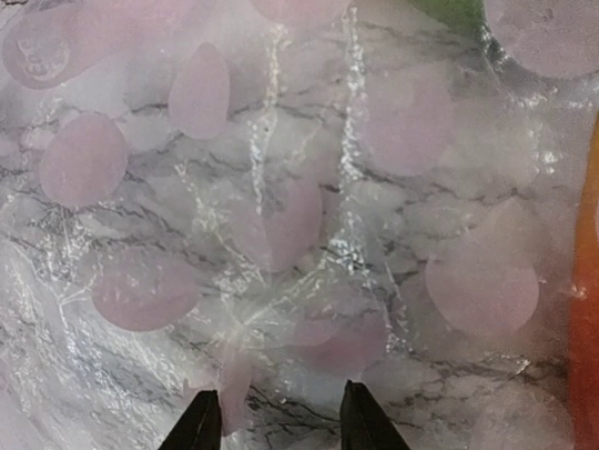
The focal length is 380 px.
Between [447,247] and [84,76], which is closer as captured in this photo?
[447,247]

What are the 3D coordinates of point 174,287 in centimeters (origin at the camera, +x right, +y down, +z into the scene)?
(-3.7, 1.9, 11.0)

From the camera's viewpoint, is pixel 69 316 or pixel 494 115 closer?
pixel 494 115

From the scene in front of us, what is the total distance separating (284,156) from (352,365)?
0.199 feet

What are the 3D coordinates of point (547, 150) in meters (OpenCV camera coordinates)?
(0.071, -0.020, 0.092)

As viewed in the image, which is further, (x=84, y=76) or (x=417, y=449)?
(x=84, y=76)

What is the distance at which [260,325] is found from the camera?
4.13 inches

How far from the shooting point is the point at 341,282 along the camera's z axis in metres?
0.10

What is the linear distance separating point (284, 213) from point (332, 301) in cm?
2.7

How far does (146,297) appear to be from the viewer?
0.11 meters

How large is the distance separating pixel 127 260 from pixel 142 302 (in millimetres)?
14

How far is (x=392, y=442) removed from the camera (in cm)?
6.7

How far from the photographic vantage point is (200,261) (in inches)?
4.27

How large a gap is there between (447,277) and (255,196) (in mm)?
57

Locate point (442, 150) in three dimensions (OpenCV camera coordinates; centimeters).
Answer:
(3.9, -2.0, 9.7)

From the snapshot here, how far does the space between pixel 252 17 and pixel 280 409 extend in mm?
120

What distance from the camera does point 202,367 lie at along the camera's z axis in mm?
108

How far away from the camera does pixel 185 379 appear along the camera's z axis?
0.11 metres

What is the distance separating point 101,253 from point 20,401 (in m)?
0.09

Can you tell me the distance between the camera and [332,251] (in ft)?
0.33

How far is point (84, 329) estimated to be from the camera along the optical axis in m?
0.12
